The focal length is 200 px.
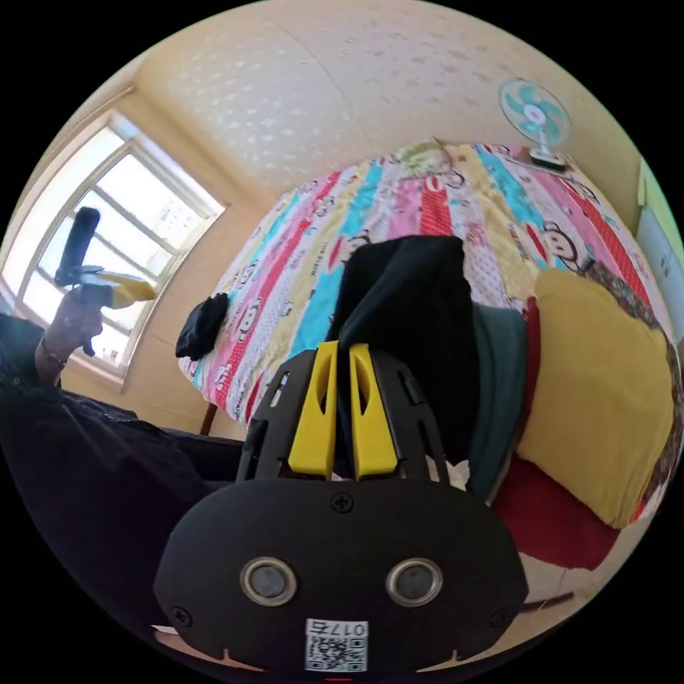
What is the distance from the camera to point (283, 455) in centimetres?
6.2

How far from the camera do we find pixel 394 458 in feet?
0.201

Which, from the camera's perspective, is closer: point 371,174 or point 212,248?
point 371,174

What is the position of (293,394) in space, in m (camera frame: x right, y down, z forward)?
(-0.021, 0.019, 0.083)

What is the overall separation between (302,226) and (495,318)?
0.842 metres

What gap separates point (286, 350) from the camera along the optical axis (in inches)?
19.29

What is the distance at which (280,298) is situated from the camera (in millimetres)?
606

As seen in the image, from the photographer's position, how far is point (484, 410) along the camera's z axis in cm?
19.8

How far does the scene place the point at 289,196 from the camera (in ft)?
3.870

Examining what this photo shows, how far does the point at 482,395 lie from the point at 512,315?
133 mm

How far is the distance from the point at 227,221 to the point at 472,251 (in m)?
1.754

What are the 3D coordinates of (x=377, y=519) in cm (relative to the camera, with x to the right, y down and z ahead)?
(0.9, 4.4, 4.0)

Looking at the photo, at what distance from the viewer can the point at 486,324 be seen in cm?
24.2

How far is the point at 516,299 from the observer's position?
284mm

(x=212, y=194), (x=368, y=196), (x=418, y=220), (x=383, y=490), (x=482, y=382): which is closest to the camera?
(x=383, y=490)

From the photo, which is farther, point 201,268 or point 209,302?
point 201,268

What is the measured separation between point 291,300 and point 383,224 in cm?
36.4

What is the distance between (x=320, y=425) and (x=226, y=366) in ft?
2.165

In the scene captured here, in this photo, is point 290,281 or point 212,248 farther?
point 212,248

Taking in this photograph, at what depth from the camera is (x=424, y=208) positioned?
0.488 m

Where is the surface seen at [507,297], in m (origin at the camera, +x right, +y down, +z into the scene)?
(0.309, -0.097, 0.294)

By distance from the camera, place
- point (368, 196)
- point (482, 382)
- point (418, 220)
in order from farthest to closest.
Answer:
1. point (368, 196)
2. point (418, 220)
3. point (482, 382)

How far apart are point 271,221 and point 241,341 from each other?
3.008ft
